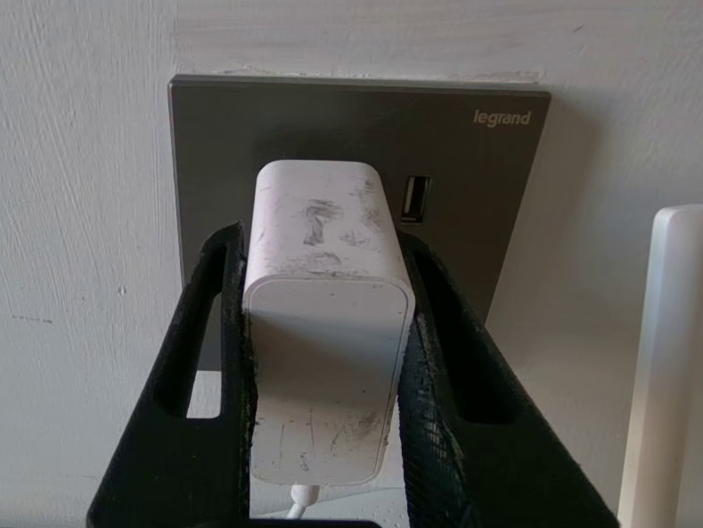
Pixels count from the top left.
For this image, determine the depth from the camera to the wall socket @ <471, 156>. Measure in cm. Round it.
approx. 15 cm
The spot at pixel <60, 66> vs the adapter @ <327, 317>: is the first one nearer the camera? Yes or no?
no
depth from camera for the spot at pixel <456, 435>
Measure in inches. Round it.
approx. 3 in
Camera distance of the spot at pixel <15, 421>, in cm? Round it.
approx. 19 cm
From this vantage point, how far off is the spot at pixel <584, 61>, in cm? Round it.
approx. 15 cm
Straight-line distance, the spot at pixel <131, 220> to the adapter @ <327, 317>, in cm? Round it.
approx. 8 cm
